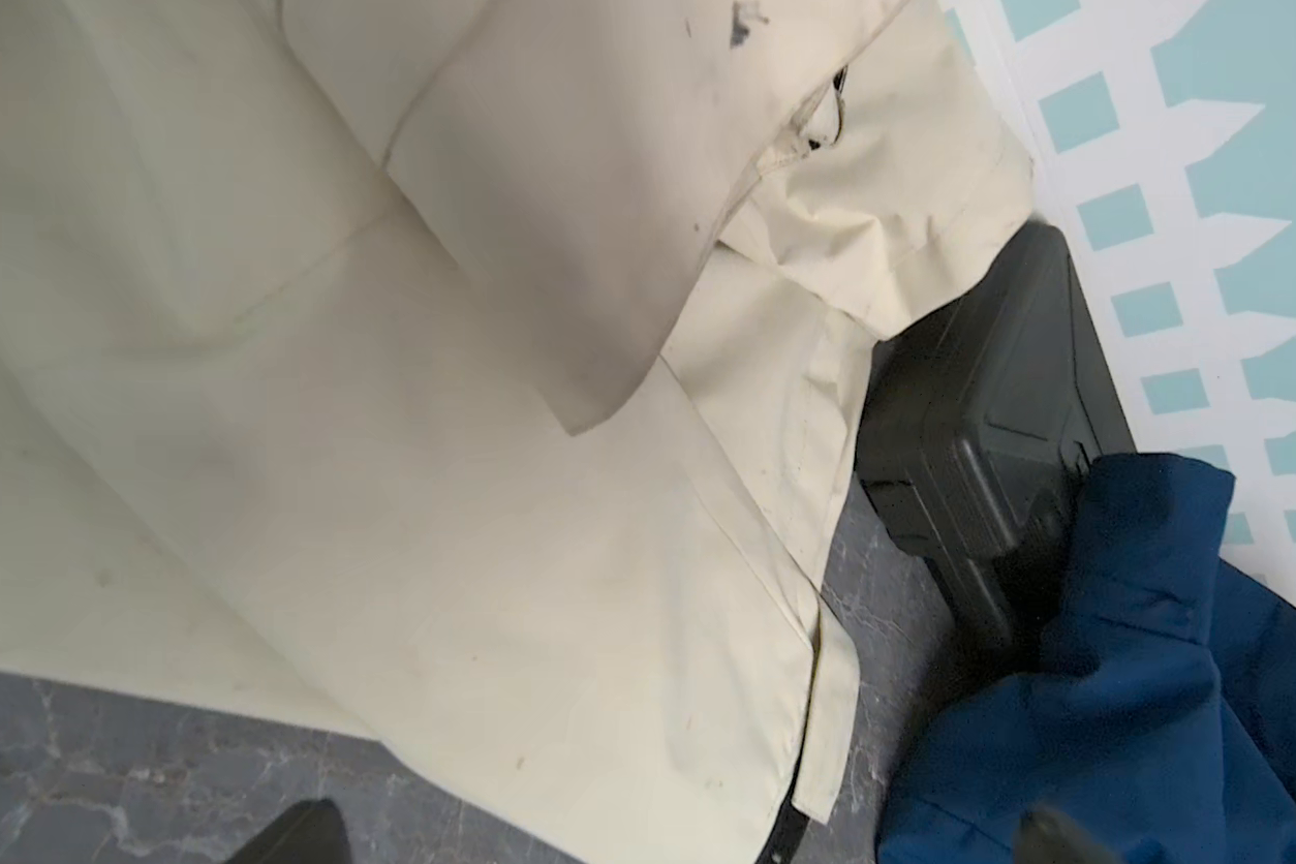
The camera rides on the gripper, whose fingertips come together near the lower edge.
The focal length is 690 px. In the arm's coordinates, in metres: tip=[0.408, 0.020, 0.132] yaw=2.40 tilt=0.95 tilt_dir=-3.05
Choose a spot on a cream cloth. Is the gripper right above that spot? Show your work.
Cream cloth: at (109, 400)
Where the gripper would land: (389, 737)
Offset right in the image ≈ -0.060 m
Offset up in the image ≈ 0.066 m
Image right, in the arm's axes = (cos(yaw), sin(yaw)) = (cos(2.40), sin(2.40)) = (-0.737, 0.675)
Image up, in the arm's axes = (-sin(yaw), cos(yaw)) = (-0.675, -0.737)
Move = offset right × image right + offset up × image up = -0.060 × (-0.737, 0.675) + 0.066 × (-0.675, -0.737) = (0.000, -0.089) m
Goal = tip + move = (0.408, 0.020) + (0.000, -0.089) = (0.408, -0.069) m
Length of the move = √(0.000² + (-0.089)²) = 0.089 m
Lined up (within 0.02 m)? 0.089 ≥ 0.02, so no
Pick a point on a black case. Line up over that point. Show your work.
Black case: at (990, 417)
Where the gripper would land: (389, 737)
Offset right in the image ≈ 0.229 m
Offset up in the image ≈ 0.100 m
Image right, in the arm's axes = (cos(yaw), sin(yaw)) = (cos(2.40), sin(2.40)) = (-0.737, 0.675)
Image up, in the arm's axes = (-sin(yaw), cos(yaw)) = (-0.675, -0.737)
Move = offset right × image right + offset up × image up = 0.229 × (-0.737, 0.675) + 0.100 × (-0.675, -0.737) = (-0.236, 0.081) m
Goal = tip + move = (0.408, 0.020) + (-0.236, 0.081) = (0.172, 0.101) m
Length of the move = √((-0.236)² + 0.081²) = 0.250 m
Lined up already (within 0.02 m)? 0.250 ≥ 0.02, so no
